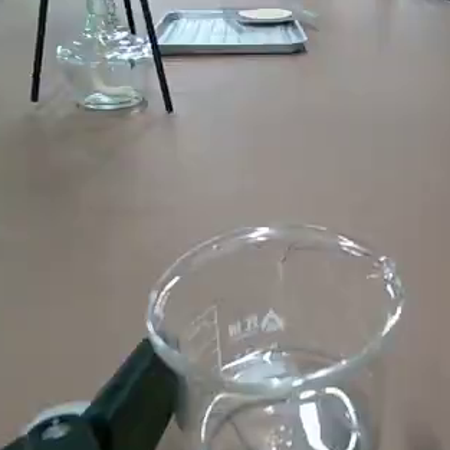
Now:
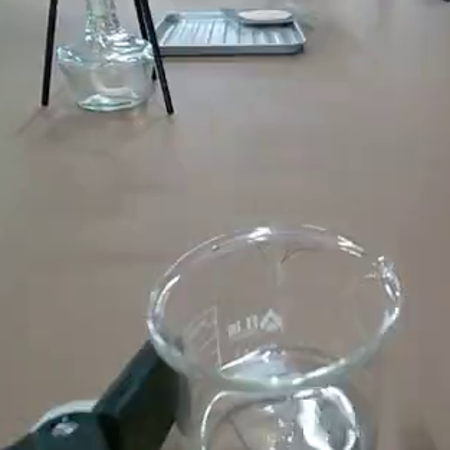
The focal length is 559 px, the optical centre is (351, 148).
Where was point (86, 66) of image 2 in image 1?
[87, 65]
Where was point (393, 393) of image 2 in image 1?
[394, 393]
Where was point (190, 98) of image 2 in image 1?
[190, 96]
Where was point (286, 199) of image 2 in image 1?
[287, 198]
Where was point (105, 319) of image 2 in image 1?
[105, 319]
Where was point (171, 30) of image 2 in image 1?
[171, 29]
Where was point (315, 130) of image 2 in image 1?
[316, 128]
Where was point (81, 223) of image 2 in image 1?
[81, 222]
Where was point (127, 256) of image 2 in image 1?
[127, 255]
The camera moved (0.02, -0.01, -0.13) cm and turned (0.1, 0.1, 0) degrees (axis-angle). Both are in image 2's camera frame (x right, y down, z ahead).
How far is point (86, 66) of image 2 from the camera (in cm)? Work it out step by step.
Same point in image 1: (87, 65)
Lens distortion: small
Corrected for the turn = (87, 65) rotated by (-0.1, -0.1, 0) degrees = (86, 66)
Shift in x = 86 − 86 = 0 px, too small to triangulate
Depth by eye ≈ 45.4 cm
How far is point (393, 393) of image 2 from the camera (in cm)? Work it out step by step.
Same point in image 1: (394, 393)
Lens distortion: small
Corrected for the turn = (394, 393) rotated by (-0.1, -0.1, 0) degrees = (393, 394)
Shift in y = 394 − 393 = 1 px, too small to triangulate
Depth by eye ≈ 19.6 cm
